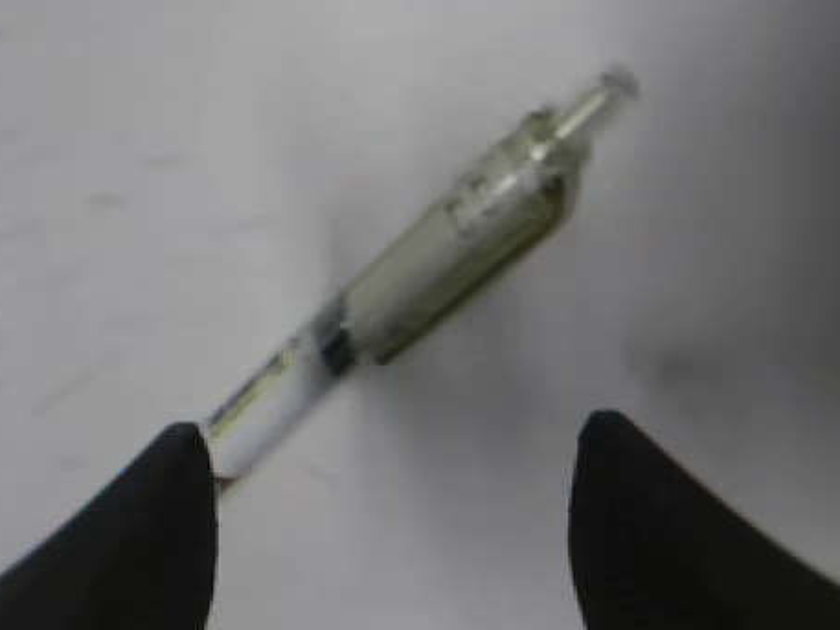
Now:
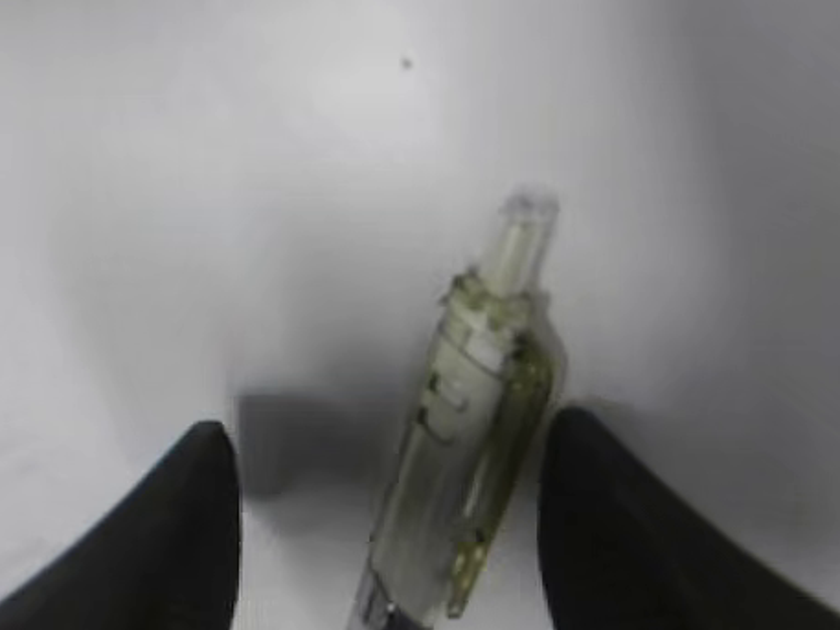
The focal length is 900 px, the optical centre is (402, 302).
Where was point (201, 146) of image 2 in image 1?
out of view
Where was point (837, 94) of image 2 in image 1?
out of view
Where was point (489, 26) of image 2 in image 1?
out of view
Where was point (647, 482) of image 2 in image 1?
on the gripper
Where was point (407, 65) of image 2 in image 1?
out of view
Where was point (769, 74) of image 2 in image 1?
out of view
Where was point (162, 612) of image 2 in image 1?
on the gripper
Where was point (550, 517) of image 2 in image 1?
on the gripper
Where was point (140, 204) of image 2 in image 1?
out of view
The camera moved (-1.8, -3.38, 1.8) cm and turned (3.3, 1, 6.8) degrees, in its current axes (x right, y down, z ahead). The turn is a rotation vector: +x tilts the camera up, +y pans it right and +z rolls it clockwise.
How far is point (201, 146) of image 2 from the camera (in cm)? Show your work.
In image 1: out of view, so can't triangulate
Depth: about 10.3 cm
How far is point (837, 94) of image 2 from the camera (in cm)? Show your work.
In image 1: out of view, so can't triangulate
Depth: about 9.2 cm
